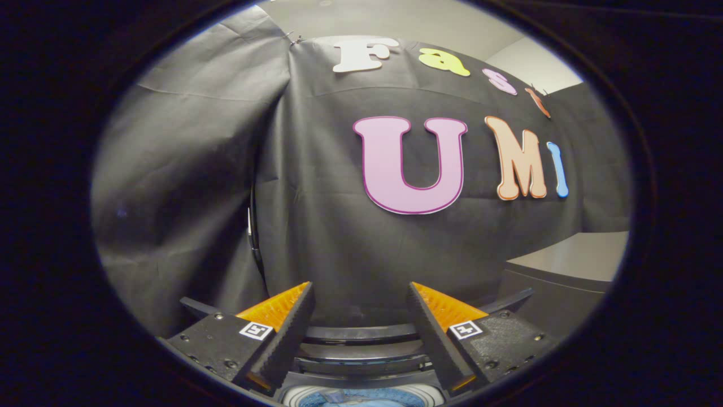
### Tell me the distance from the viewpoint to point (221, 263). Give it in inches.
About 11.1 inches from the camera.

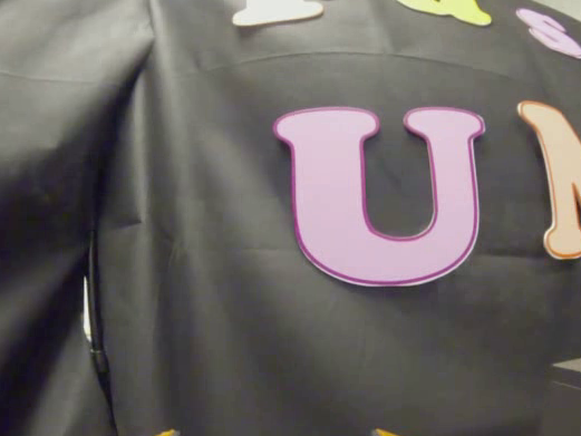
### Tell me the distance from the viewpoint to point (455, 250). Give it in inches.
About 18.9 inches from the camera.

